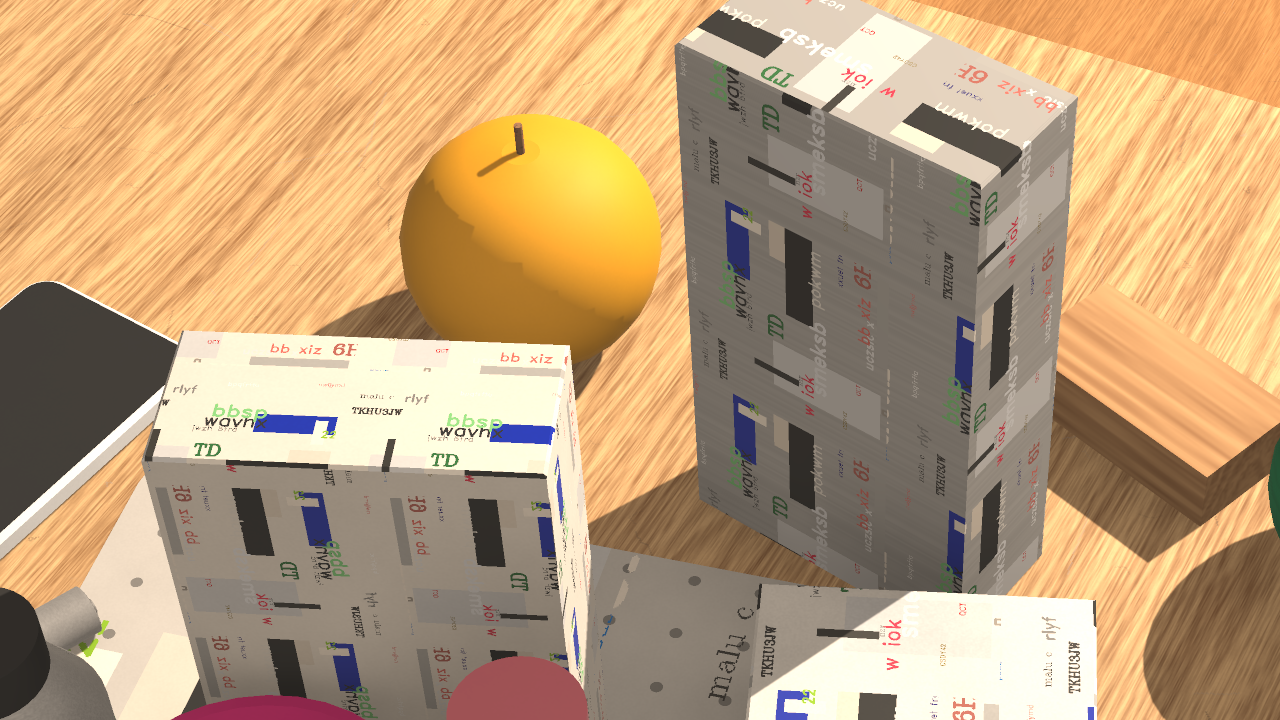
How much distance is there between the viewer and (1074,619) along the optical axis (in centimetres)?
70.6

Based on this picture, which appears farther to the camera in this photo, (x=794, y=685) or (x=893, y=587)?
(x=893, y=587)

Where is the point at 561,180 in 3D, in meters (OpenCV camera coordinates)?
(-0.022, -0.051, 0.787)

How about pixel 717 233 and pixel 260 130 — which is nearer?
pixel 717 233

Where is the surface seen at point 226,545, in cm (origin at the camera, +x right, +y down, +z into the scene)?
(-9.2, 4.1, 61.1)

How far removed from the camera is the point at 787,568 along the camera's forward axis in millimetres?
772

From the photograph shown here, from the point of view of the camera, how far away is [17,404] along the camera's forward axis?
822 millimetres

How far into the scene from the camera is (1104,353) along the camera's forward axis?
79.5 centimetres

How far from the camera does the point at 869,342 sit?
0.693 m

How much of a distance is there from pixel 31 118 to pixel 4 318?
0.106 m

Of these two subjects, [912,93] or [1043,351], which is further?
[1043,351]

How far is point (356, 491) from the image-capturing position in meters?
0.593

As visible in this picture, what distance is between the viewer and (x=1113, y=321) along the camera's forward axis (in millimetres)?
804

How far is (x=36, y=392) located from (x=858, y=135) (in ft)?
0.981

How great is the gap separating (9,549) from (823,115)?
0.286 m

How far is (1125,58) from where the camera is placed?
6.947 ft

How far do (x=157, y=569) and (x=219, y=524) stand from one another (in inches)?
7.27

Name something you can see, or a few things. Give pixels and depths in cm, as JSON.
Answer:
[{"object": "box", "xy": [873, 290], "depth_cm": 67.9}]
